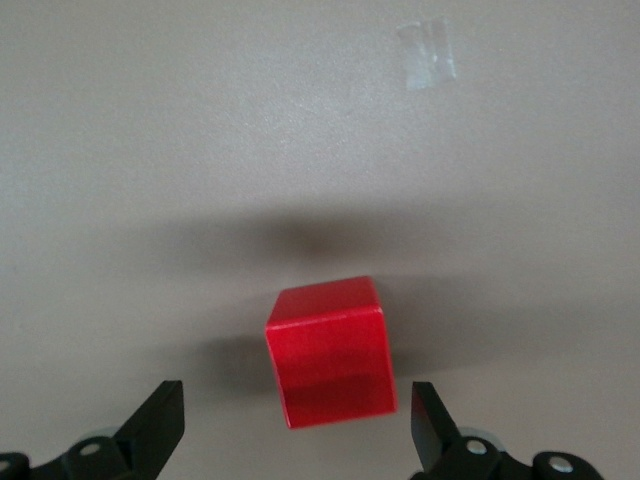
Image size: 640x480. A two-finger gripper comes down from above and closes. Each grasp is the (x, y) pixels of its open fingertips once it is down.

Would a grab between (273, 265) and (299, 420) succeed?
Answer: Yes

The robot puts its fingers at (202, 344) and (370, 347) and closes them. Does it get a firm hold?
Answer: No

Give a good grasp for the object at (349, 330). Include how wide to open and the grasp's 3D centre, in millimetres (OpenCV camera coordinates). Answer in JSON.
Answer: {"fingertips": [[259, 352], [403, 326]], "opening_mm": 72, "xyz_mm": [4, 47, 190]}

